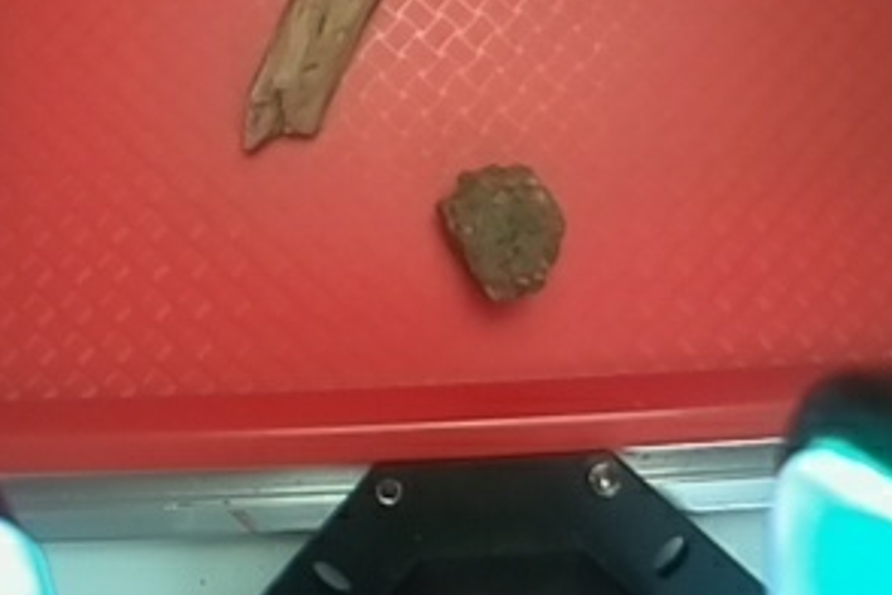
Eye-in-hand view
1. Scanning this image left to right, as in English, would you reach the brown wood splinter after or before the centre?
Before.
2. If the goal is to get the brown wood splinter nearer the photo's vertical midline, should I tap its left or right side?
Left.
